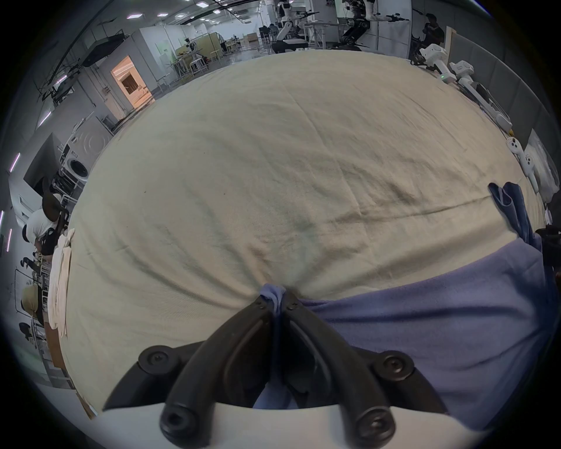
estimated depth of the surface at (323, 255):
9.6 cm
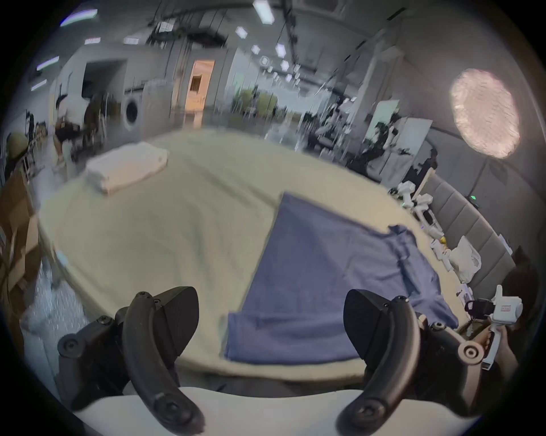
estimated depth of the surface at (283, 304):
22.8 cm
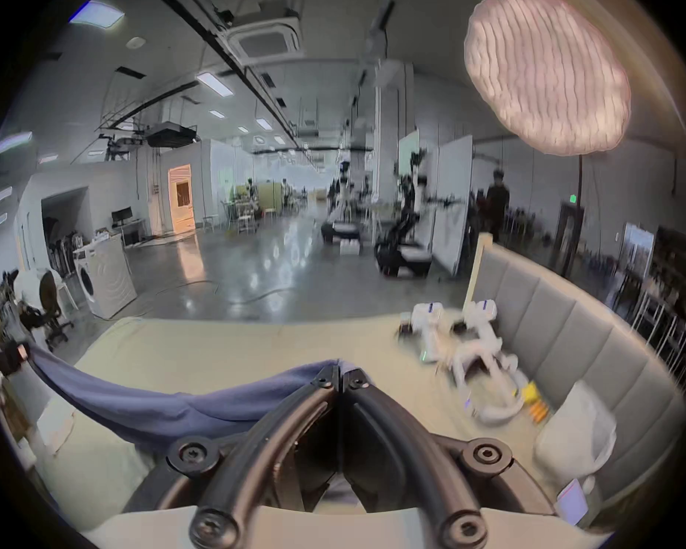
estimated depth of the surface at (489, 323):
66.3 cm
